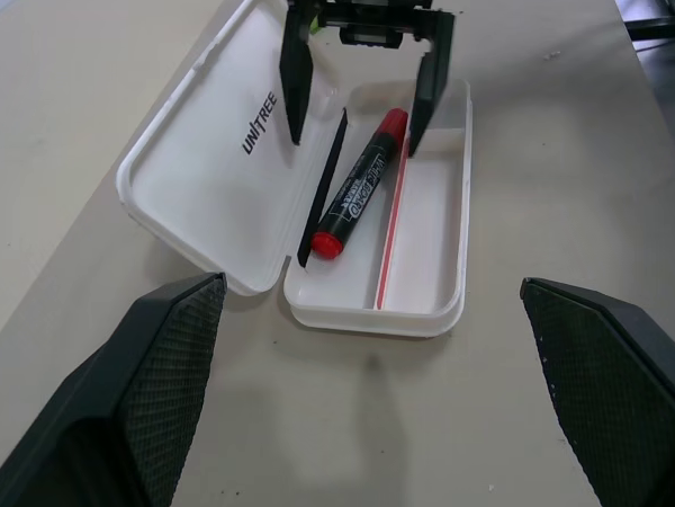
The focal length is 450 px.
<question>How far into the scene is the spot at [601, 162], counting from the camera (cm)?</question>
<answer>24.3</answer>
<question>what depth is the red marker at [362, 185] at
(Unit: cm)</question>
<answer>25.4</answer>
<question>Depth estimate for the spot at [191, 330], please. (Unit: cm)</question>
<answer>8.2</answer>
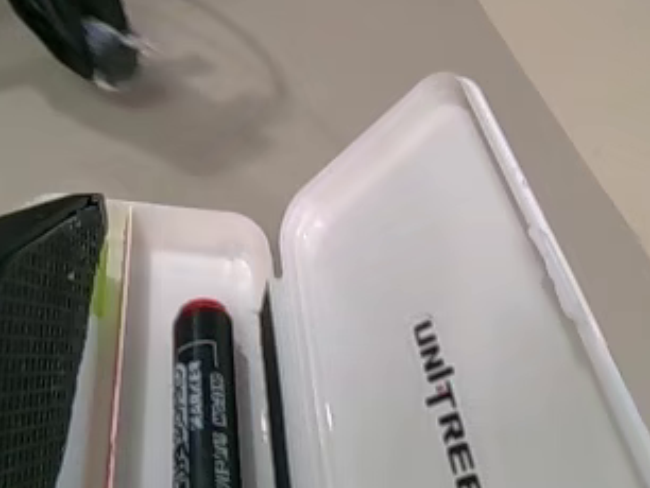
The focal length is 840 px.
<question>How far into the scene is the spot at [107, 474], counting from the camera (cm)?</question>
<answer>23.9</answer>
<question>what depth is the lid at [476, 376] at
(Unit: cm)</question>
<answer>20.0</answer>
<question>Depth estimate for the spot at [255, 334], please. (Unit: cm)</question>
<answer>28.4</answer>
